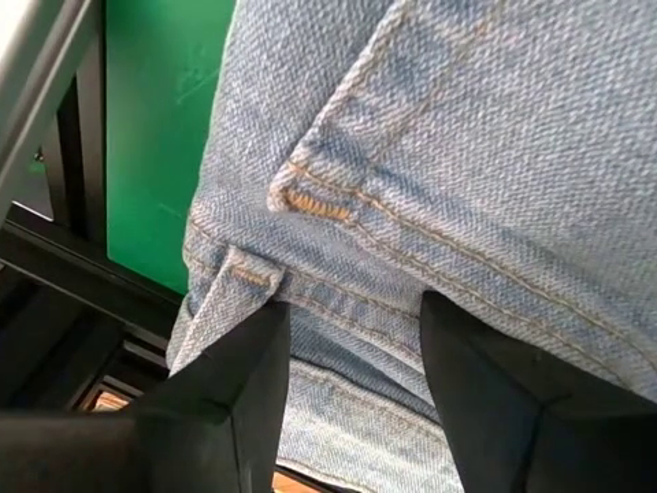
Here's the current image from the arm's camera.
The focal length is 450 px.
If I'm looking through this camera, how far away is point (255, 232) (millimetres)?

Somewhere near 98 mm.

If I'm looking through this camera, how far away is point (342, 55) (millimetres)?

Somewhere near 73 mm.

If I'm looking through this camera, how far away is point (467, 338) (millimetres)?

Somewhere near 80 mm.

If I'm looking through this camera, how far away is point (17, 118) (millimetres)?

Somewhere near 74 mm.

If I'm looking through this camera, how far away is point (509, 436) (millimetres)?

Somewhere near 68 mm.

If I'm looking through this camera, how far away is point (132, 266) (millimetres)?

Somewhere near 141 mm.

